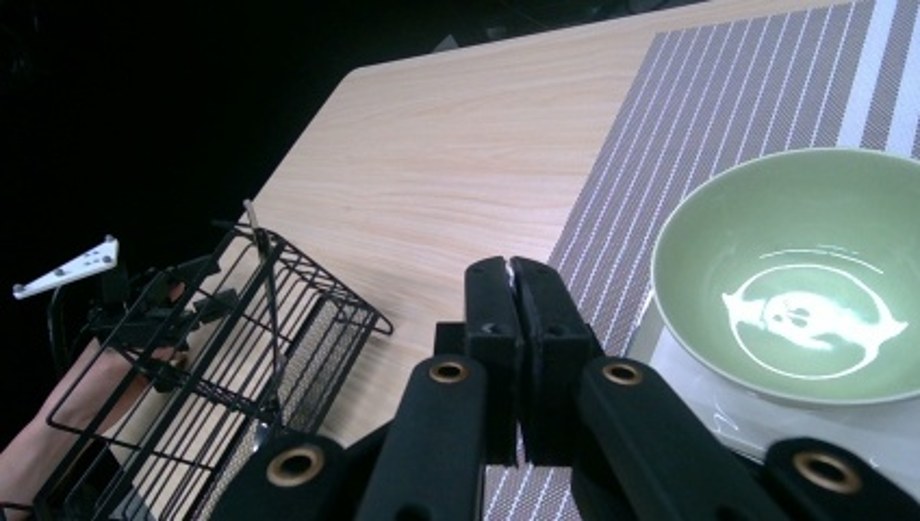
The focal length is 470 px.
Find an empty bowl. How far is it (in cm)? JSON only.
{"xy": [803, 270], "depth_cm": 23.9}
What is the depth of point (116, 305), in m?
0.448
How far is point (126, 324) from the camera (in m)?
0.438
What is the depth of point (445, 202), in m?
0.450
